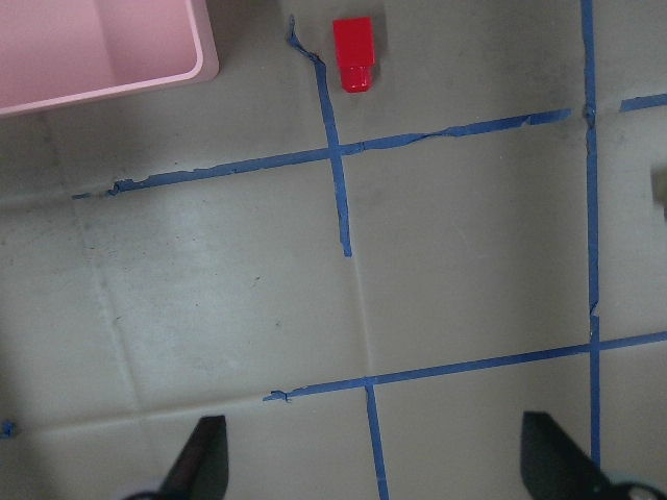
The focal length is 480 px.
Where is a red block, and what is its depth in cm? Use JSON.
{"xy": [354, 50], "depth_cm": 40.2}
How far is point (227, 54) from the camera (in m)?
0.429
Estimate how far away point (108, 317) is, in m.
0.486
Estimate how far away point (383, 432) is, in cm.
52.5
